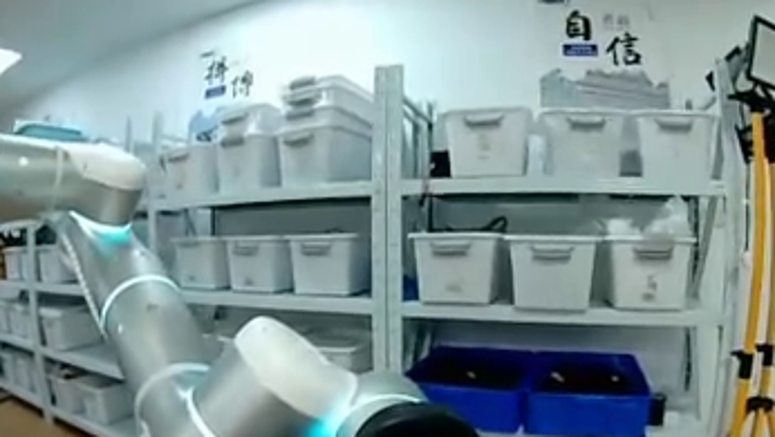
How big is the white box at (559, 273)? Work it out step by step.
Actual span ~ 24.4 cm
Edge pixels: (514, 273), (592, 273)
Span in pixels = 592 - 514 = 78 px
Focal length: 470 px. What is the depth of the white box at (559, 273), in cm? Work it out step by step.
Distance from the camera = focal length * actual span / span in pixels = 470 * 24.4 / 78 = 147.0 cm
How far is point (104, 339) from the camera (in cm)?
264.9
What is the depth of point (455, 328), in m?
2.134
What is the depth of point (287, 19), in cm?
226.3
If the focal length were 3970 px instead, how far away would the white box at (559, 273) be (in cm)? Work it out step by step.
Distance from the camera = focal length * actual span / span in pixels = 3970 * 24.4 / 78 = 1241.9 cm
